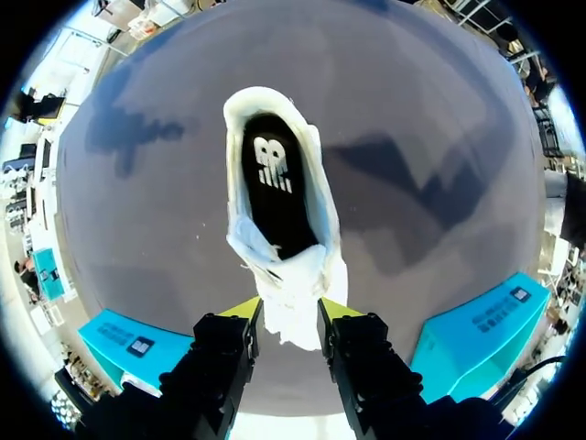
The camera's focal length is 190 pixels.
1. What's the camera's distance to the spot at column 332, row 104? I need it in inches. A rough figure will do. Answer in a sentence.
Measured from the camera, the spot at column 332, row 104 is 8 inches away.
2. Can you tell how far the spot at column 399, row 200 is from the camera? I need it in inches. A rough figure will do. Answer in a sentence.
In camera coordinates, the spot at column 399, row 200 has a depth of 9 inches.
3. In three-dimensional space, how far apart are the spot at column 401, row 310 and the spot at column 379, row 264? I need it in inches. A rough figure will do. Answer in a sentence.
The real-world distance between the spot at column 401, row 310 and the spot at column 379, row 264 is approximately 4 inches.
4. The spot at column 382, row 256 from the spot at column 209, row 280, distance? I need it in inches. A rough figure will do. Answer in a sentence.
The real-world distance between the spot at column 382, row 256 and the spot at column 209, row 280 is approximately 10 inches.
5. Measure the spot at column 399, row 200 to the spot at column 332, row 104, straight line. I need it in inches. A rough figure will do. Answer in a sentence.
The distance of the spot at column 399, row 200 from the spot at column 332, row 104 is about 6 inches.
6. From where this photo was taken, how far away is the spot at column 401, row 310? I need it in inches. A rough figure will do. Answer in a sentence.
The camera is separated from the spot at column 401, row 310 by 10 inches.
7. From the camera, how far is the spot at column 212, row 260? I need it in inches. A rough figure will do. Answer in a sentence.
As far as I can tell, the spot at column 212, row 260 is 10 inches from the camera.
